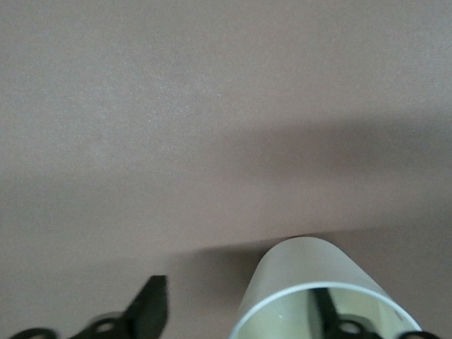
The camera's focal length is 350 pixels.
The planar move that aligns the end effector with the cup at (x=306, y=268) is 2.9 centimeters to the right and 2.6 centimeters up.
